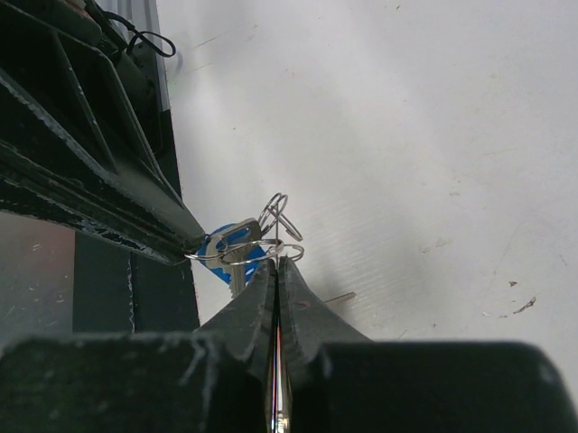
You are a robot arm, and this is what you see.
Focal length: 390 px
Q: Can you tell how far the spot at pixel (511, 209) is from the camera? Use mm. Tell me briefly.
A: Depth: 285 millimeters.
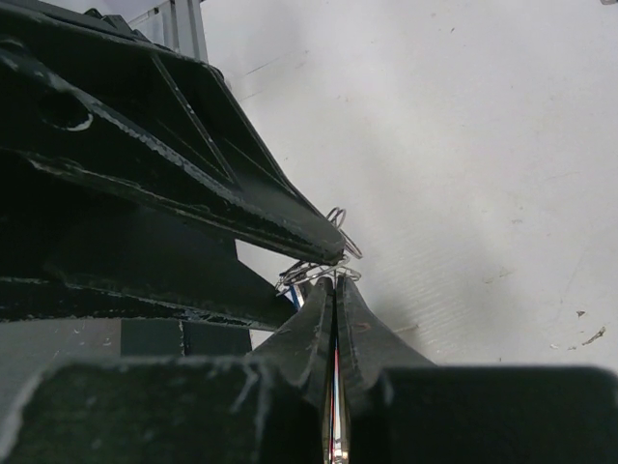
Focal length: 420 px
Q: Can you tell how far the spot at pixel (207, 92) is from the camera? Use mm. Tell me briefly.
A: Depth: 143 millimeters.
